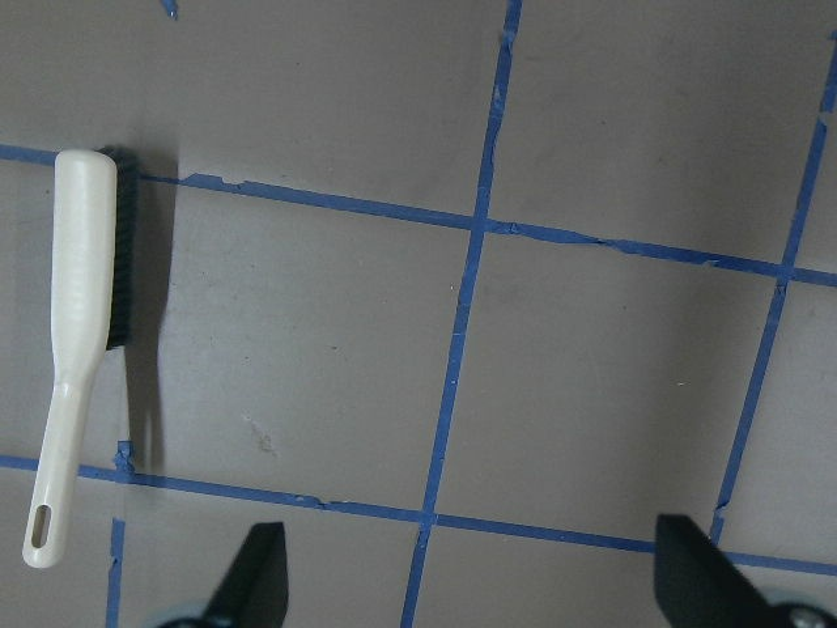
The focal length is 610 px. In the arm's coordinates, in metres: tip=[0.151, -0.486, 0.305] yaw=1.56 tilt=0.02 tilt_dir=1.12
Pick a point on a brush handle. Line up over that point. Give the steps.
Brush handle: at (85, 173)
Spot straight below the gripper: (430, 341)
Gap right in the image ≈ -0.222 m
Gap up in the image ≈ 0.125 m
Image right, in the arm's axes = (cos(yaw), sin(yaw)) = (cos(1.56), sin(1.56)) = (0.011, 1.000)
Image up, in the arm's axes = (-sin(yaw), cos(yaw)) = (-1.000, 0.011)
Move = gap right * image right + gap up * image up = -0.222 * (0.011, 1.000) + 0.125 * (-1.000, 0.011) = (-0.127, -0.221) m
Target = tip + move = (0.151, -0.486) + (-0.127, -0.221) = (0.024, -0.707) m
Length of the move = sqrt((-0.127)^2 + (-0.221)^2) = 0.255 m
Lined up before moving (within 0.02 m)? 0.255 >= 0.02, so no
